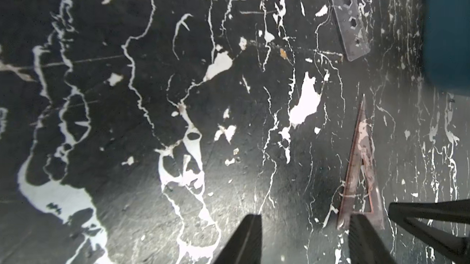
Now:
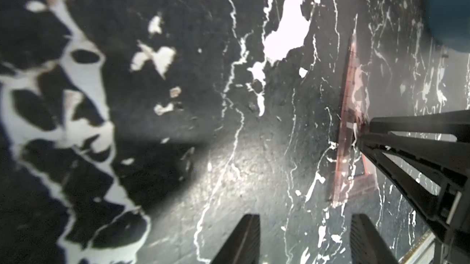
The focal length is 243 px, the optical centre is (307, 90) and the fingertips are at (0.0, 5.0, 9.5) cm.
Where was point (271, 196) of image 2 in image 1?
[296, 221]
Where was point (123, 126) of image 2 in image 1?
[209, 173]
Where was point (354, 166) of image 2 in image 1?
[364, 200]
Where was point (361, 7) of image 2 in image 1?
[362, 76]
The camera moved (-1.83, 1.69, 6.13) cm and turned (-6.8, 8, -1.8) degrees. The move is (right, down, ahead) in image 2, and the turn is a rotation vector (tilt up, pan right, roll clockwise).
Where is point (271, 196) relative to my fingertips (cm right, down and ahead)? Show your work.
Match in image 1: (296, 221)
Lens distortion: small, but non-square pixels can throw off triangulation
Depth: about 13.7 cm
Right of the camera: about -2.0 cm
Down from the camera: about 5.6 cm
From the fingertips = (right, down, depth) - fingertips = (-2.0, 5.6, 13.7) - (0.0, 5.0, 9.5) = (-2.0, 0.6, 4.2) cm
Between the fingers? no
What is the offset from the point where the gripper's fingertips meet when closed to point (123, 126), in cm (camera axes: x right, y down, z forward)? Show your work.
Match in image 1: (209, 173)
Lens distortion: small
Without the rotation = (209, 173) rotated by (6.8, -8, 1.8) degrees = (169, 143)
Disparity in x = 169 - 123 = 46 px
Pixels from centre = 169 - 307 = -138 px
Depth = (focal length * move right - pixels from centre * move ahead) / disparity = (243 * (-1.83) - (-138) * 6.13) / 46 = (-444.69 - (-845.94)) / 46 = 401.25 / 46 = 8.7 cm
Right of the camera = (x - centre x) * depth / focal length = (123 - 307) * 8.7 / 243 = -6.6 cm
Down from the camera = (y - centre y) * depth / focal length = (126 - 90) * 8.7 / 243 = 1.3 cm
From the fingertips = (right, down, depth) - fingertips = (-6.6, 1.3, 8.7) - (0.0, 5.0, 9.5) = (-6.6, -3.7, -0.8) cm
Between the fingers? no
